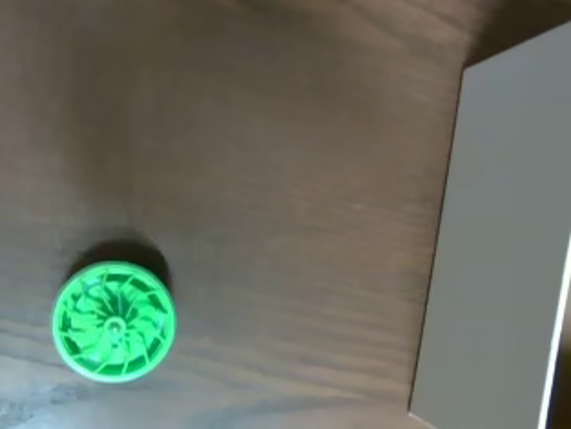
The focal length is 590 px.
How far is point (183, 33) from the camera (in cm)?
27.4
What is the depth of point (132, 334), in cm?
25.3
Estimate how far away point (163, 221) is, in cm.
27.8
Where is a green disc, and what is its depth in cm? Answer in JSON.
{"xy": [115, 325], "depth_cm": 25.0}
